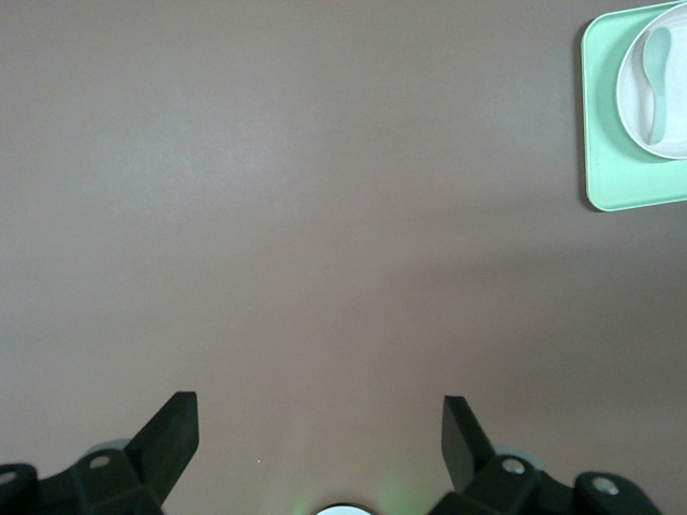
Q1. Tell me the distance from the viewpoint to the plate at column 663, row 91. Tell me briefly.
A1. 56.6cm from the camera.

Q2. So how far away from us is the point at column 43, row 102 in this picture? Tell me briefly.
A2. Looks like 59.1cm.

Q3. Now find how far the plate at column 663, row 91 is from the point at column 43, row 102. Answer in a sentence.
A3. I get 87.0cm.

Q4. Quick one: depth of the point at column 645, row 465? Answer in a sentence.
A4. The camera is 67.5cm from the point at column 645, row 465.

